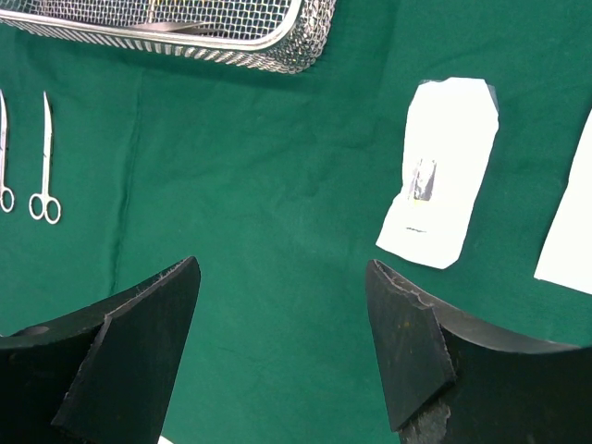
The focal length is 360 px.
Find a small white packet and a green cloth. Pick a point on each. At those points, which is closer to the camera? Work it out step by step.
Small white packet: at (450, 129), depth ≈ 21.8 cm
Green cloth: at (264, 175), depth ≈ 28.3 cm
Compare the depths: 21.8 < 28.3
Closer to the camera: small white packet
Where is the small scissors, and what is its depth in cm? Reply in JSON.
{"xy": [43, 198], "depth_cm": 39.3}
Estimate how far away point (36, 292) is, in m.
0.41
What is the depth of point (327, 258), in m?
0.27
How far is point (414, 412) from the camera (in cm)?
8.9
